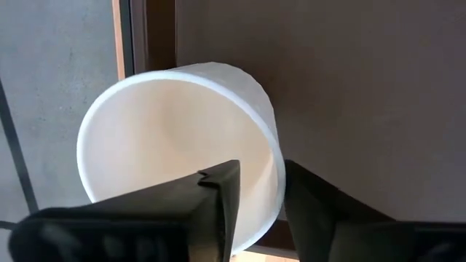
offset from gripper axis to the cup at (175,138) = Left 2 inches / up 0 inches
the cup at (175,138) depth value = 6 inches
